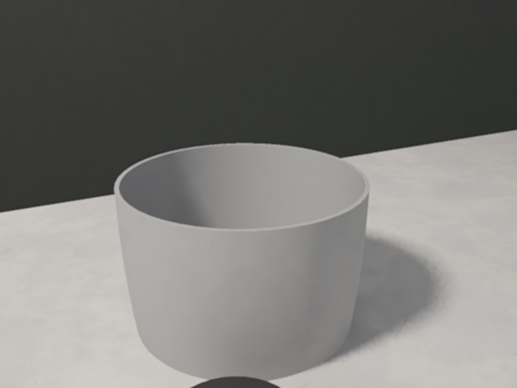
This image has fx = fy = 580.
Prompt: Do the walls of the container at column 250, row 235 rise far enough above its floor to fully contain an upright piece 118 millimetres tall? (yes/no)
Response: No

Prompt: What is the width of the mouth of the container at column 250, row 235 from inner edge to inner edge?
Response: Around 116 millimetres

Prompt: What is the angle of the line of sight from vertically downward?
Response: Around 69°

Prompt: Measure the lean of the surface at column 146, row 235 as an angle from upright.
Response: Around 0°

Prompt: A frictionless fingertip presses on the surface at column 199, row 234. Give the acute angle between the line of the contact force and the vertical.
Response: Around 90°

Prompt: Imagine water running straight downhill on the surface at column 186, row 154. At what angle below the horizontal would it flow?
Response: Around 89°

